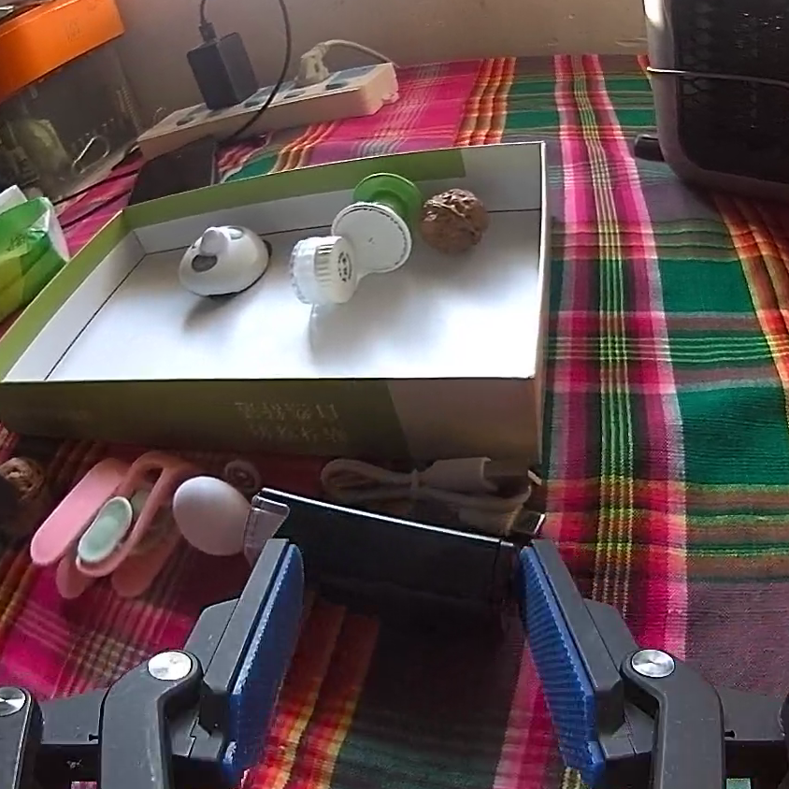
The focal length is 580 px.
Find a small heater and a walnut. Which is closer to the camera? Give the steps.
Small heater: pixel (769, 29), depth ≈ 16.3 cm
Walnut: pixel (452, 222), depth ≈ 22.3 cm
Compare the depths: 16.3 < 22.3
Answer: small heater
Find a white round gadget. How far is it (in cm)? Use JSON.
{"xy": [223, 261], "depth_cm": 25.1}
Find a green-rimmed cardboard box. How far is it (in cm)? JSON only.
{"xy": [109, 362], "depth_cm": 24.8}
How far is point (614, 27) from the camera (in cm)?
43.8
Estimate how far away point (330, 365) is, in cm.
20.9
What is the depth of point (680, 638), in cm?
11.8
